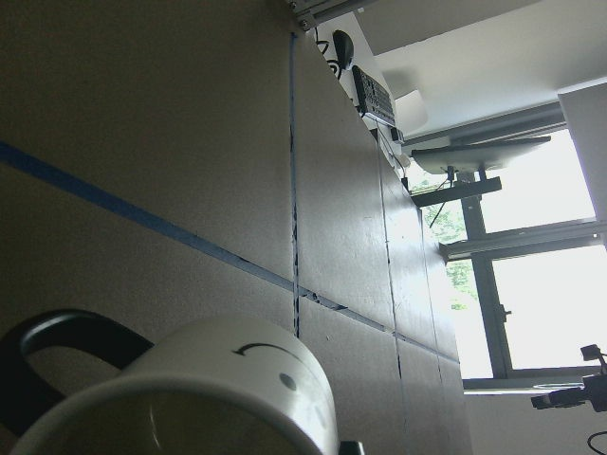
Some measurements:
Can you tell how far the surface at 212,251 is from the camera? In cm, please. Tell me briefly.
The distance between the lens and the surface at 212,251 is 33.6 centimeters.
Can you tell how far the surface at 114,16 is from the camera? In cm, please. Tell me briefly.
The distance between the lens and the surface at 114,16 is 28.5 centimeters.
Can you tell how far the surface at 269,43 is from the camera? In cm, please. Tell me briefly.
The distance between the lens and the surface at 269,43 is 50.4 centimeters.
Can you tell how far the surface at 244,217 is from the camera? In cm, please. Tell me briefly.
The distance between the lens and the surface at 244,217 is 38.6 centimeters.
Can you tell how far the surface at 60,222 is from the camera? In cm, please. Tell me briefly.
The distance between the lens and the surface at 60,222 is 22.3 centimeters.
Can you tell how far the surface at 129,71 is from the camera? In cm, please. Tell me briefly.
The distance between the lens and the surface at 129,71 is 28.8 centimeters.
